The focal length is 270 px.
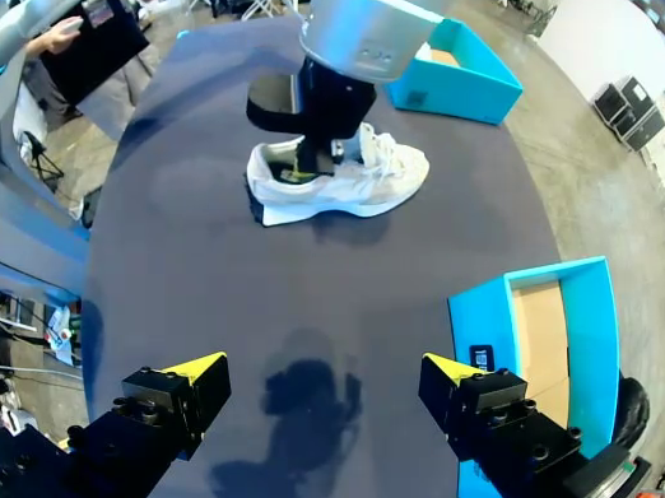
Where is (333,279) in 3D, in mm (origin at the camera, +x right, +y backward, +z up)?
(1, -384, -44)

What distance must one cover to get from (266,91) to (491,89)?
511 mm

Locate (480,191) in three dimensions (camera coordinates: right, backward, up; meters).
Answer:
(0.294, -0.466, 0.116)

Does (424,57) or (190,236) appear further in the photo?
(424,57)

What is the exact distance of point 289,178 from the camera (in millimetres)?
356

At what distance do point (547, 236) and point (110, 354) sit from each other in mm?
882

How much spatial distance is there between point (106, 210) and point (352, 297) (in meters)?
0.498

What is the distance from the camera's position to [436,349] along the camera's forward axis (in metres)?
0.360

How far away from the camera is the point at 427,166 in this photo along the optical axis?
406mm

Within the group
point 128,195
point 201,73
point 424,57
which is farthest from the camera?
point 201,73

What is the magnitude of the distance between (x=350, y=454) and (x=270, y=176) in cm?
39.7

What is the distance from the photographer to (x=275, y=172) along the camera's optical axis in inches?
13.90

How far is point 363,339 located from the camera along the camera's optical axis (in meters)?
0.358

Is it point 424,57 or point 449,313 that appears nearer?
point 449,313

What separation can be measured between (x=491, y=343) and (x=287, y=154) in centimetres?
37.1

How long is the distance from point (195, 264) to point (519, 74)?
3.801 m

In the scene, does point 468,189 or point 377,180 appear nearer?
point 377,180

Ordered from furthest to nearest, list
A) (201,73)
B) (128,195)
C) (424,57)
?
(201,73)
(424,57)
(128,195)

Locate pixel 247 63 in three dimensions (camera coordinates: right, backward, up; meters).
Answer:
(-0.218, -0.557, 0.493)

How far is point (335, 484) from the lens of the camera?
27.7 cm

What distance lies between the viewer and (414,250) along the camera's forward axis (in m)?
0.410

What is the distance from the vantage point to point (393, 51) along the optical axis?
0.152 meters

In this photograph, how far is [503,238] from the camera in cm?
43.6
